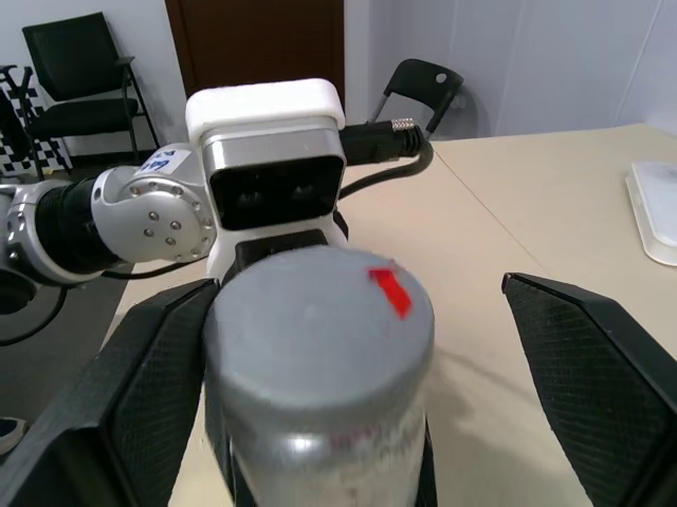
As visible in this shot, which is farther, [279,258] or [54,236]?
[54,236]

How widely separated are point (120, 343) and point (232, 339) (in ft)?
0.07

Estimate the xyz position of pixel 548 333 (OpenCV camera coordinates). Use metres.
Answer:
(0.045, 0.017, 0.084)

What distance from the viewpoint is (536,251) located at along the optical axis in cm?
41.9

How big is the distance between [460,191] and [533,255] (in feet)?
0.47

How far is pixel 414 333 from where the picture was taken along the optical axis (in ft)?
0.27

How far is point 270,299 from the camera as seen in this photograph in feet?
0.28

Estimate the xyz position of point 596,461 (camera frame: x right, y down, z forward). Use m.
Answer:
(0.045, 0.036, 0.069)

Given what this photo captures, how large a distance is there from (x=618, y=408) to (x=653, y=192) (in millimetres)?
513

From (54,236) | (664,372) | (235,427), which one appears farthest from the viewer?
(54,236)

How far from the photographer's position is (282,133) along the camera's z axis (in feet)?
0.39

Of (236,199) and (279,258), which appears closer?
(279,258)

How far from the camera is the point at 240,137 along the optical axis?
117 millimetres

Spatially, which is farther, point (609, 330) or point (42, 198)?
point (42, 198)

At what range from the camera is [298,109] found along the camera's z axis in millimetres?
121

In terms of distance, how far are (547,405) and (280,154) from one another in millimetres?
89

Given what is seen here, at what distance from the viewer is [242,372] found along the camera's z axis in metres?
0.08

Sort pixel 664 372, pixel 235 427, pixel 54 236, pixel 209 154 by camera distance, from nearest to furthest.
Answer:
pixel 664 372, pixel 235 427, pixel 209 154, pixel 54 236

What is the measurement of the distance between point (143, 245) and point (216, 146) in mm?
139

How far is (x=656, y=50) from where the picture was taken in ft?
2.24

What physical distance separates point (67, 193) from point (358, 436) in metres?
0.23

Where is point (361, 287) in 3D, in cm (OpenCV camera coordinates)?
(0.7, 0.8, 8.8)

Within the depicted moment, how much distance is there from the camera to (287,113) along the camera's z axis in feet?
0.39
